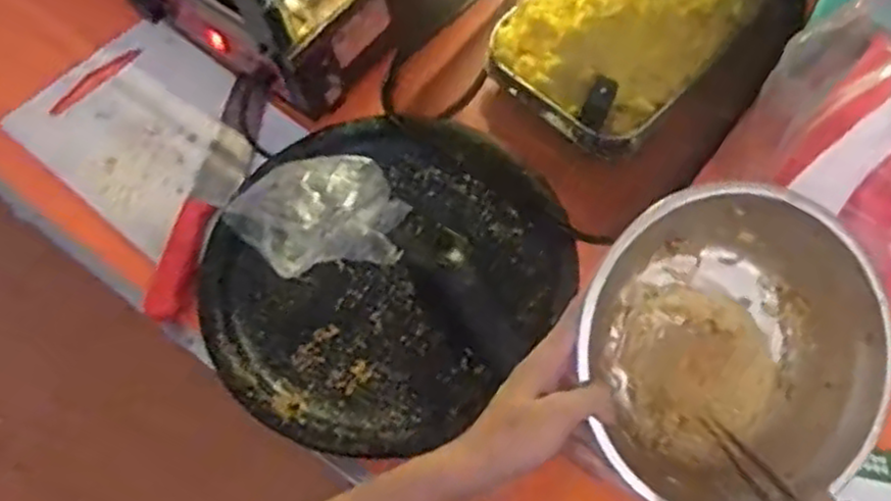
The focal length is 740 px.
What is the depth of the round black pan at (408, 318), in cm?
69.9
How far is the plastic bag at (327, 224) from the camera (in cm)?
69.2
